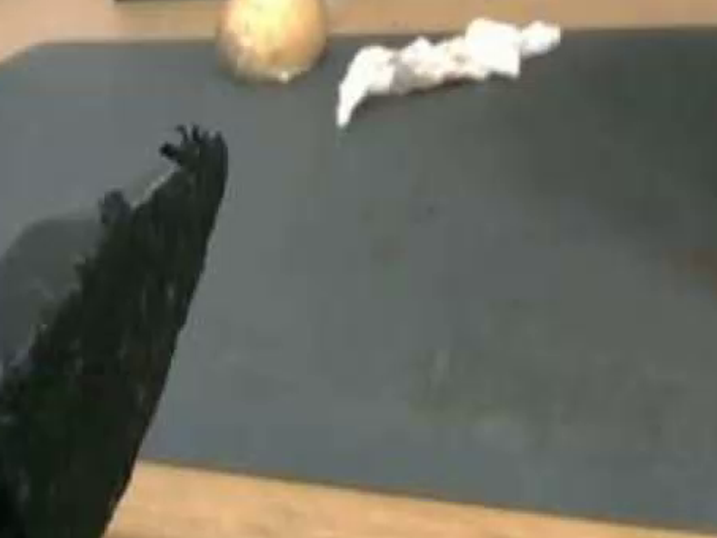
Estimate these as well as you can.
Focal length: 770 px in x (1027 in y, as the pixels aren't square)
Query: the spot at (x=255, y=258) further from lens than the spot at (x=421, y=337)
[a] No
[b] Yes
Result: b
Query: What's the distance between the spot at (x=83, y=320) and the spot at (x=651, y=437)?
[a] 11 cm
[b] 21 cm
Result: b
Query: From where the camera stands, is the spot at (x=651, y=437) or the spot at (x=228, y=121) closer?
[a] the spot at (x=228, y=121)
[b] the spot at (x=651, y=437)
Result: b
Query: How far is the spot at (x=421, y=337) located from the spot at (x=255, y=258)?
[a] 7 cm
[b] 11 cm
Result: b
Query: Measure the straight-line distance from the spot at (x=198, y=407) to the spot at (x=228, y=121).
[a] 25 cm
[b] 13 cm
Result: a
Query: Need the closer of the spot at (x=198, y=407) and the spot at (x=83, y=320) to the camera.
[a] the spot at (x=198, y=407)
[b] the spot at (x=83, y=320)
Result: b
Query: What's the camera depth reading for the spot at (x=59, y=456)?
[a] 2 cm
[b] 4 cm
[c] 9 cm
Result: c
